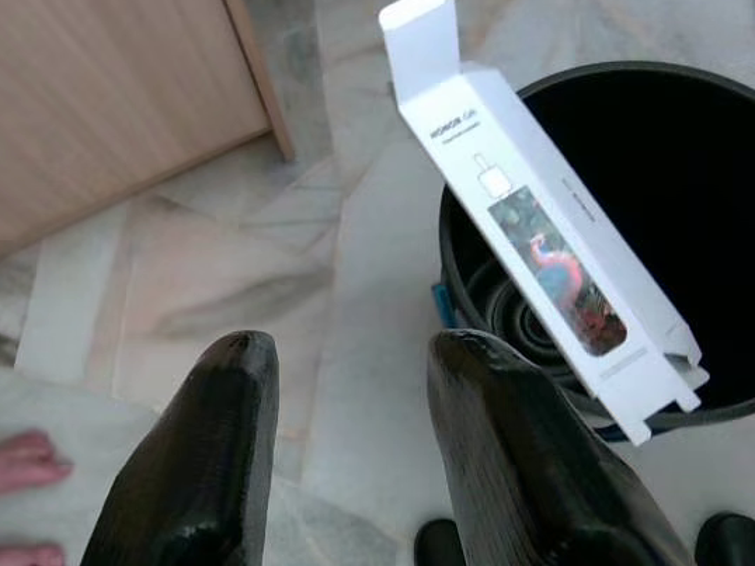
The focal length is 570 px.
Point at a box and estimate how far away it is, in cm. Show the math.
Pixel: (616, 327)
Opposite edges: (389, 6), (669, 402)
Size in pixels = sqrt((669 - 389)^2 + (402 - 6)^2) = 485 px
True size: about 32.8 cm
Depth = focal length * true size / size in pixels = 570 * 32.8 / 485 = 38.5 cm
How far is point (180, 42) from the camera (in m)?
0.551
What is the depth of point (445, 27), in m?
0.397
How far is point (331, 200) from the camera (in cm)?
78.3
